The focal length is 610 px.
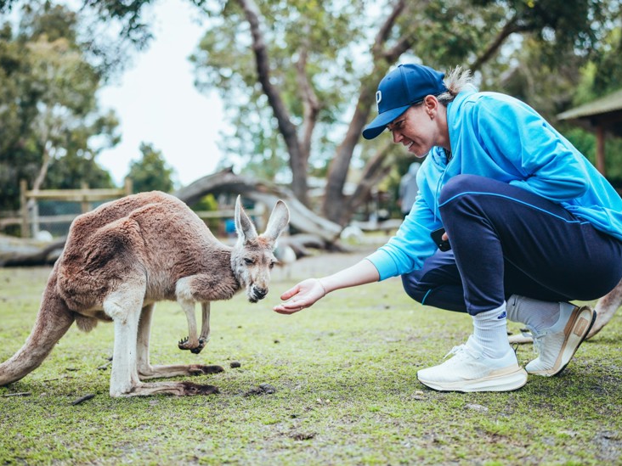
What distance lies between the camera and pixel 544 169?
74.9 inches

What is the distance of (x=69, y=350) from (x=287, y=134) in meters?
9.64

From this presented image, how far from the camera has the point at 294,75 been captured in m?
17.1

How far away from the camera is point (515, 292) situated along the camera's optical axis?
215cm

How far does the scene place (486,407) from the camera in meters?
1.84

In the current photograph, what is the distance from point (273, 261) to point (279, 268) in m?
4.54

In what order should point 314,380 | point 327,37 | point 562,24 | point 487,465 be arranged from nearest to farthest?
point 487,465
point 314,380
point 562,24
point 327,37

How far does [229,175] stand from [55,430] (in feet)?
23.8

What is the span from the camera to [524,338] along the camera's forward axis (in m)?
2.80

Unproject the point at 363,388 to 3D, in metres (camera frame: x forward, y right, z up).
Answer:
(2.12, 0.18, -0.54)

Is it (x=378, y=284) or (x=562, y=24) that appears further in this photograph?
(x=562, y=24)

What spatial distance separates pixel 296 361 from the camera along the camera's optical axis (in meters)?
2.62

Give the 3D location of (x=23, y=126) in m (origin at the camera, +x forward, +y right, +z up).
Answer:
(21.00, -9.83, 3.63)

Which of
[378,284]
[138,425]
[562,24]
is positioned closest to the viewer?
[138,425]

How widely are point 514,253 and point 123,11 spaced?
6.22 m

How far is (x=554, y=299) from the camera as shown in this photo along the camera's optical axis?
214 centimetres

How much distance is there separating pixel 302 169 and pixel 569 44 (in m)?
5.40

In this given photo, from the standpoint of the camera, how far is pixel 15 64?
65.8ft

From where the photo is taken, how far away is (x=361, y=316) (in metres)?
4.04

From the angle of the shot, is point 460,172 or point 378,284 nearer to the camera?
point 460,172

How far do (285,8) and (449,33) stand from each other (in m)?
3.40

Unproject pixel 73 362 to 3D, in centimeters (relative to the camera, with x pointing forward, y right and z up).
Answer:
(277, -107, -59)

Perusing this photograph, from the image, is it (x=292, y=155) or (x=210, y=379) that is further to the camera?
(x=292, y=155)
